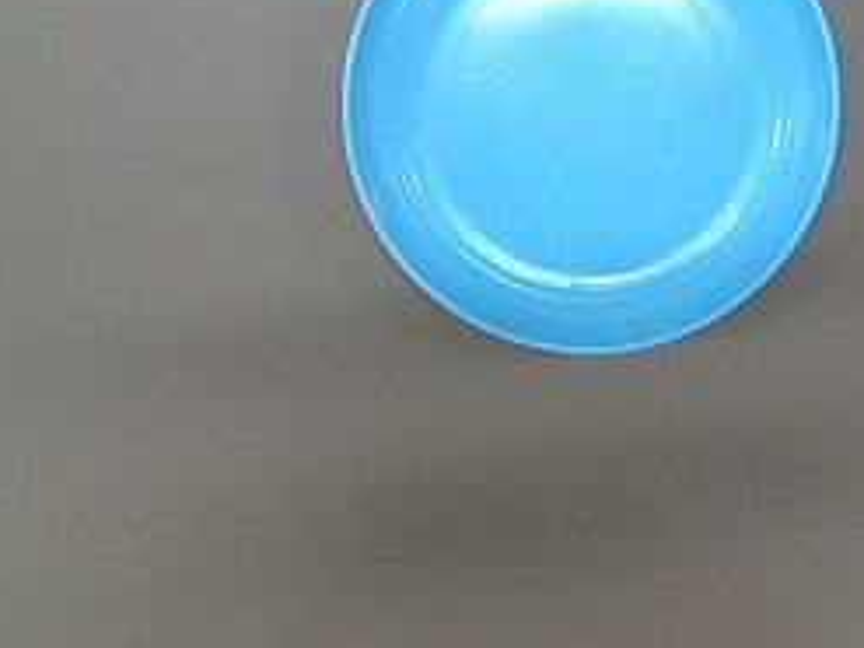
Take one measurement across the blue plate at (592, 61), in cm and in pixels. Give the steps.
Real size ≈ 19.8 cm
Edge pixels: (344, 105), (837, 105)
Apparent size = 837 - 344 = 493 px
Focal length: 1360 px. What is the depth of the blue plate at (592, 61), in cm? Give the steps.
Distance from the camera = focal length · real size / apparent size = 1360 · 19.8 / 493 = 54.6 cm
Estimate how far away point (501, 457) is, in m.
0.60
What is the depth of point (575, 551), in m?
0.60
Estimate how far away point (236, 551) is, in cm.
60.6
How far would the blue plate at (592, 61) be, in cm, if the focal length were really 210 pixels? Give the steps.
Distance from the camera = focal length · real size / apparent size = 210 · 19.8 / 493 = 8.4 cm
